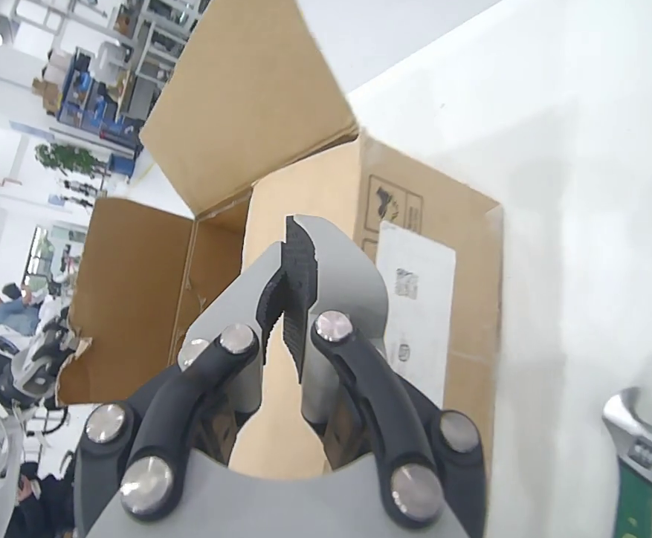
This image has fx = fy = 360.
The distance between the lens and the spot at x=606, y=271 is 23.4 centimeters.
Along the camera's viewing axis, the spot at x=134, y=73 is 389.7 centimeters out.
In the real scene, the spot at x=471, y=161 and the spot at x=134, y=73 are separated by 491.7 centimeters, point to point.
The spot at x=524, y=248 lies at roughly 27.7 centimeters from the camera.
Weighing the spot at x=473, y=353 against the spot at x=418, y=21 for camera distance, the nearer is the spot at x=473, y=353.
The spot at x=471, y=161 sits 32.1 centimeters from the camera.
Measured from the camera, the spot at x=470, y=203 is 26.2 centimeters away.
